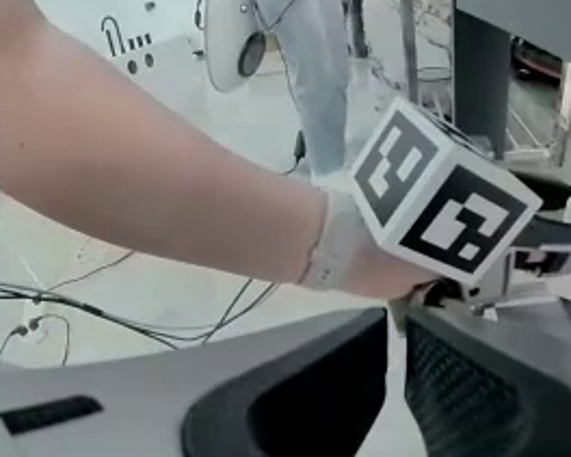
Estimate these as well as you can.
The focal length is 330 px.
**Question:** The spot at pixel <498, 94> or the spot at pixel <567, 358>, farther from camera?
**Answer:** That would be the spot at pixel <498, 94>.

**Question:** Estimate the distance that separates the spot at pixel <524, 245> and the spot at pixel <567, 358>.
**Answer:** Just about 11.6 cm.

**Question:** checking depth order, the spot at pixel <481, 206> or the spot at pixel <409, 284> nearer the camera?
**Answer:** The spot at pixel <481, 206> is closer.

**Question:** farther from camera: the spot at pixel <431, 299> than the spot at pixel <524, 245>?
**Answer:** Yes.

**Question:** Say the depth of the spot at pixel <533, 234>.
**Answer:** I'd estimate 15.6 cm.

